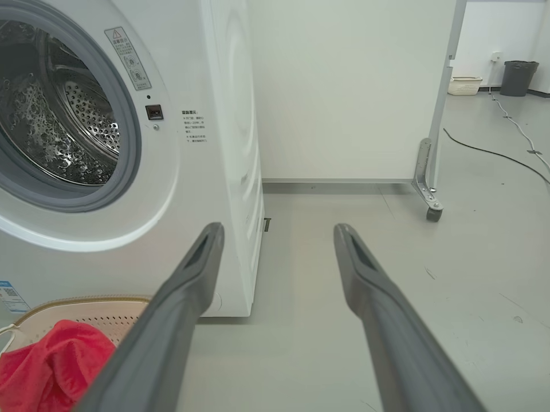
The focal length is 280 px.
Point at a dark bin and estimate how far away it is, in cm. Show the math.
Location: (518, 78)
Opposite edges: (503, 75), (530, 80)
Span in pixels = sqrt((530 - 503)^2 + (80 - 75)^2) = 27 px
Real span ≈ 21.3 cm
Depth = focal length * real span / span in pixels = 280 * 21.3 / 27 = 220.9 cm
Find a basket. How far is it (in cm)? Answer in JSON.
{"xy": [73, 312], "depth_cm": 52.4}
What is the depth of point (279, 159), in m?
1.037
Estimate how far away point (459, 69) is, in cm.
248.1
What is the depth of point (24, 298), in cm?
60.5
